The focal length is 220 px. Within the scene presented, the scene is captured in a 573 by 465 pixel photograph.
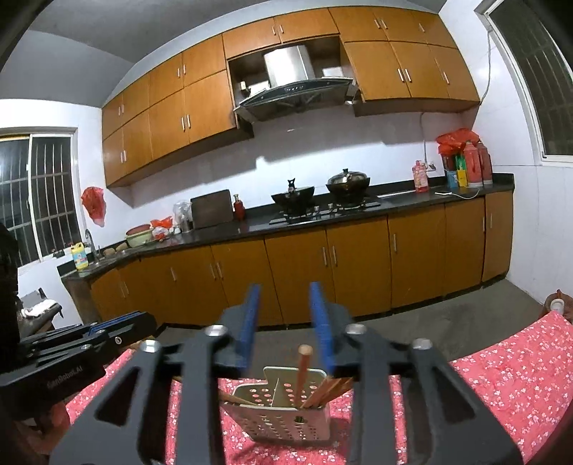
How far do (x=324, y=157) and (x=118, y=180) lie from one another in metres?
2.015

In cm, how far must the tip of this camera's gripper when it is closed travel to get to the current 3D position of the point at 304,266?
123.3

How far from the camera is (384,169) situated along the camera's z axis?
1.654 metres

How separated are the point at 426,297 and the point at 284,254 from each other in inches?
41.05

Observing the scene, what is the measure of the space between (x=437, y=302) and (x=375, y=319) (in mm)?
499

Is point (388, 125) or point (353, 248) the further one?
point (388, 125)

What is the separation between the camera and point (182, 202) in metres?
1.915

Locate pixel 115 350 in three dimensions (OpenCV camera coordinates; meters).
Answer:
(-0.114, 0.079, 0.098)

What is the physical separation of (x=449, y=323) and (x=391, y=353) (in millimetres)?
1486

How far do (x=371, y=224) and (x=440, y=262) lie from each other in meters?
0.578

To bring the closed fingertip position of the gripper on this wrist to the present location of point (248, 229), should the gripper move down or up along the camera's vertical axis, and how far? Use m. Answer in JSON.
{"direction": "up", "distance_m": 0.055}

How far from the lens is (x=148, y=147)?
1562mm

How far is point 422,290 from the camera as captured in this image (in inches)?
49.68

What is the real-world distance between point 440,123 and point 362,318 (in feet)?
5.943

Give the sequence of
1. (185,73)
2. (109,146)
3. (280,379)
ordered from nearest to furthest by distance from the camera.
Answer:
(280,379)
(185,73)
(109,146)

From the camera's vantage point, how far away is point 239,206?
185.1 centimetres

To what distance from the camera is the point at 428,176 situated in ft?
5.218

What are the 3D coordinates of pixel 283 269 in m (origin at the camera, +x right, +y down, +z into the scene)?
(-0.019, 0.231, 1.371)

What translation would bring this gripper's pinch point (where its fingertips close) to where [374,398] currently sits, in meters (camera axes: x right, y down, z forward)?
(0.027, 0.016, -0.078)

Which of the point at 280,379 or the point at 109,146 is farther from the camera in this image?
the point at 109,146

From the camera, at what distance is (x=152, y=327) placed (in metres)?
0.138

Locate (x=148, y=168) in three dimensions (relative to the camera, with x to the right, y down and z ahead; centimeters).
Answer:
(-129.7, -60.1, 172.2)

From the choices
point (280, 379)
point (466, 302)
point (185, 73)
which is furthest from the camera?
point (185, 73)

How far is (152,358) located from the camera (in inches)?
2.36

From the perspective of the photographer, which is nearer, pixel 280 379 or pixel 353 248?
pixel 280 379

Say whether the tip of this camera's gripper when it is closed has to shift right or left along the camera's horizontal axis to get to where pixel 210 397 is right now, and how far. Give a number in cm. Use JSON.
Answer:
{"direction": "left", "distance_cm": 2.4}

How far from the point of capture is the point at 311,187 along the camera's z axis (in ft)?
4.844
